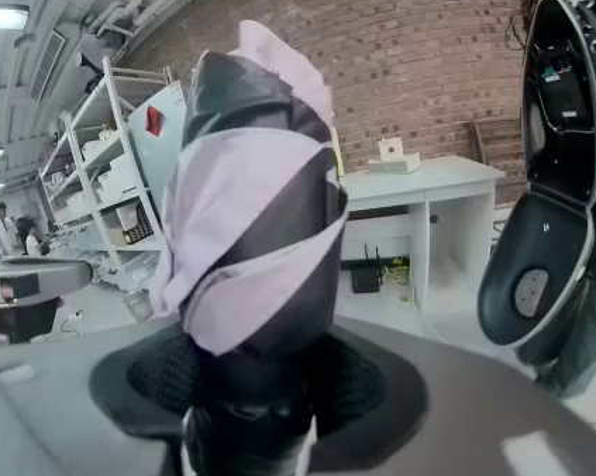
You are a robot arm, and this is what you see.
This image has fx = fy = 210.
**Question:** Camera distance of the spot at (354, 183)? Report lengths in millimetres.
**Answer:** The depth is 1161 millimetres.

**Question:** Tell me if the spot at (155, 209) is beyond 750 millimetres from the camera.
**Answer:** Yep.

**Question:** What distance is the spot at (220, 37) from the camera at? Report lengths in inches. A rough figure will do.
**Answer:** That's 45 inches.

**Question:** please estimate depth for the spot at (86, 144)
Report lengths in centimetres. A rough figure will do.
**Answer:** About 128 centimetres from the camera.

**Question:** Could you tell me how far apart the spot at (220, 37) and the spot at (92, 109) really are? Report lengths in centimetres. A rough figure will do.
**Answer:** They're about 128 centimetres apart.

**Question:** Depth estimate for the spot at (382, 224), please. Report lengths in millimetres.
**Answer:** 1483 millimetres or so.

